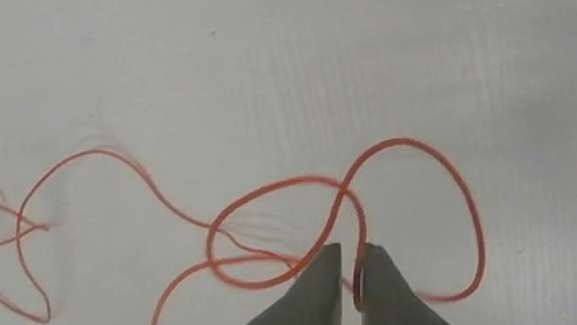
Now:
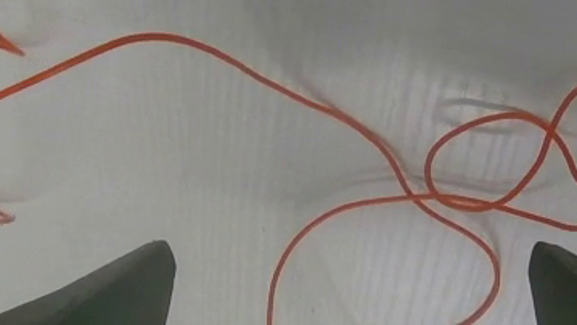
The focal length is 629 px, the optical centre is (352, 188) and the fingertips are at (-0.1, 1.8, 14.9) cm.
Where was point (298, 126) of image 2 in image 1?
[162, 217]
